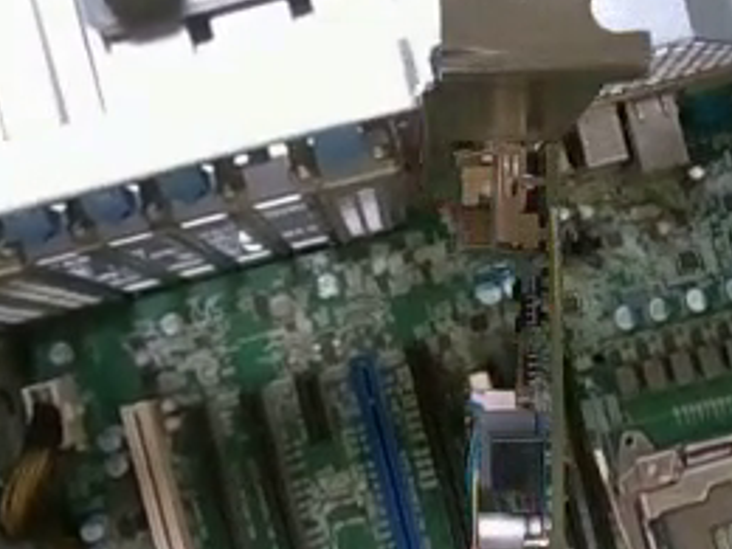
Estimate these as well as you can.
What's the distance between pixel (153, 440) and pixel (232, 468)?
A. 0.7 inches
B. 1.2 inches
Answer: B.
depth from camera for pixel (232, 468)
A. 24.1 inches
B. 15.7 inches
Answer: B.
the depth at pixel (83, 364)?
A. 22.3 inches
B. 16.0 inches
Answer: B.
